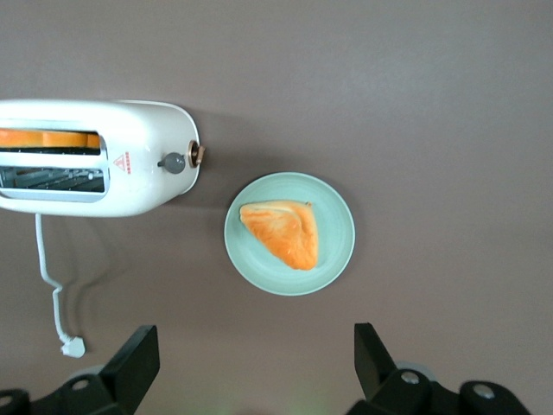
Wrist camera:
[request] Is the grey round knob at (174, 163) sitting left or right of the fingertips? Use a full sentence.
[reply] Relative to my fingers, the grey round knob at (174, 163) is on my left.
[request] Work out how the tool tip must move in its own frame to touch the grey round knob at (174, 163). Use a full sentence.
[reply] The fingertips will meet the grey round knob at (174, 163) after a gripper-frame move of 109 millimeters left, 74 millimeters up and 224 millimeters forward.
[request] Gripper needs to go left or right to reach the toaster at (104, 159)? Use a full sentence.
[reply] With the gripper as reference, the toaster at (104, 159) sits to the left.
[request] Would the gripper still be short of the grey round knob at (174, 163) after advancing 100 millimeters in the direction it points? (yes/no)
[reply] Yes.
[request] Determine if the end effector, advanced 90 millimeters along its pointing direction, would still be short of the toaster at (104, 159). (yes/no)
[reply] Yes.
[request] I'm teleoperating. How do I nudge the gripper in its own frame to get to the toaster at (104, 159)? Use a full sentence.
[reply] Measured from the fingertips in the end effector's frame, the toaster at (104, 159) lies 182 millimeters left, 79 millimeters up and 215 millimeters forward.
